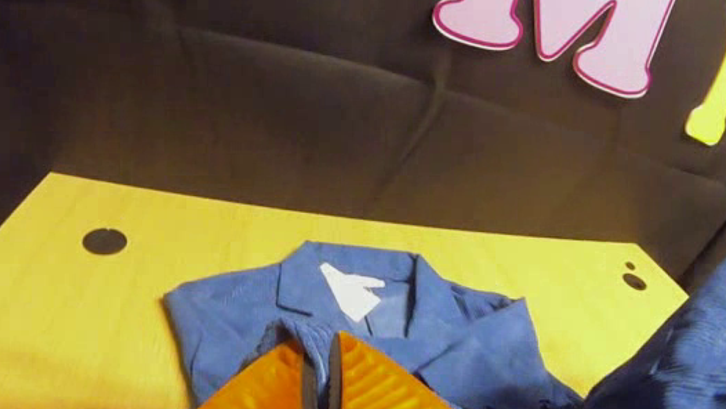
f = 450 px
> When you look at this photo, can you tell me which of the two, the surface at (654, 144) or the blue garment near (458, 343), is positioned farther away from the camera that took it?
the surface at (654, 144)
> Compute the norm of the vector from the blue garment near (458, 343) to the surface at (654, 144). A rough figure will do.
21 inches
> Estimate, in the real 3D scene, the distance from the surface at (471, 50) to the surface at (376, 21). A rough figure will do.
5 inches
